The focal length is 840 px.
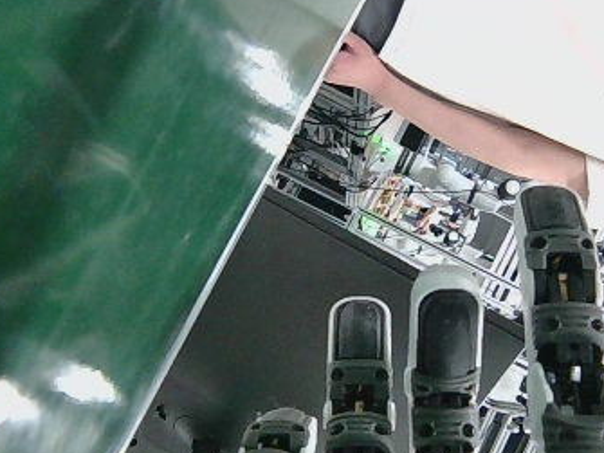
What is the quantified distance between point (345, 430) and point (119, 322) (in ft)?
0.198

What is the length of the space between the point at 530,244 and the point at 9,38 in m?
0.142

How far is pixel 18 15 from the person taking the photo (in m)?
0.081

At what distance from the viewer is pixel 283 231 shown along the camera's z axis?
1.629ft

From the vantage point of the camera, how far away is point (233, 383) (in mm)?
610

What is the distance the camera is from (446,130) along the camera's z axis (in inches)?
53.95

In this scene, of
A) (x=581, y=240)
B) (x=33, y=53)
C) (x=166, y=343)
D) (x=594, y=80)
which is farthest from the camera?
(x=594, y=80)

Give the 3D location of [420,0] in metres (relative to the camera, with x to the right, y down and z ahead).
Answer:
(0.184, -0.347, 1.303)

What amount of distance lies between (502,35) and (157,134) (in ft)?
4.091

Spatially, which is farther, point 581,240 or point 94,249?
point 581,240

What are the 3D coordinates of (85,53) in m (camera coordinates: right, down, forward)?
(-0.024, -0.019, 0.098)

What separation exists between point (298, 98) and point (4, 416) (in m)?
0.148

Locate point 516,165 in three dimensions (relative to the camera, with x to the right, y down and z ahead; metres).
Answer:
(0.353, -0.102, 1.362)

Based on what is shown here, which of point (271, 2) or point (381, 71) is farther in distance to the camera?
point (381, 71)

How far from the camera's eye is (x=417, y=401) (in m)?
0.218

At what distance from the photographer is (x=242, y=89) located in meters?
0.180

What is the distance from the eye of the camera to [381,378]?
218mm

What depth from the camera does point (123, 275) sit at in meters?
0.159

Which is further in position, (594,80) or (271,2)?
(594,80)

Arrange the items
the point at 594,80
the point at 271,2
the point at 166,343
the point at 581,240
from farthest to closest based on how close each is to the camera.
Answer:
the point at 594,80 > the point at 166,343 > the point at 581,240 > the point at 271,2

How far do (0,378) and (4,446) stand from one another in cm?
2.3

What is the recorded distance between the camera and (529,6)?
4.257 feet

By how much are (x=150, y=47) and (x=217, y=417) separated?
22.23 inches
